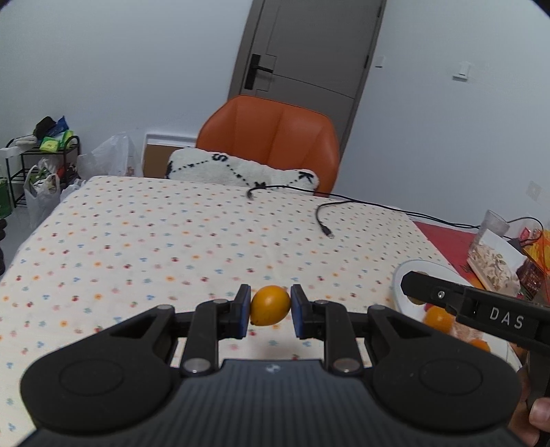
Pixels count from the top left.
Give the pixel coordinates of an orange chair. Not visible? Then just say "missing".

[272, 138]

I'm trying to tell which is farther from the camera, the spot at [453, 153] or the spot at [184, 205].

The spot at [453, 153]

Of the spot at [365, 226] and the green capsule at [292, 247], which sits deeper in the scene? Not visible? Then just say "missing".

missing

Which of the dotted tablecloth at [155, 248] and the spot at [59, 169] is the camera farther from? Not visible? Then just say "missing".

The spot at [59, 169]

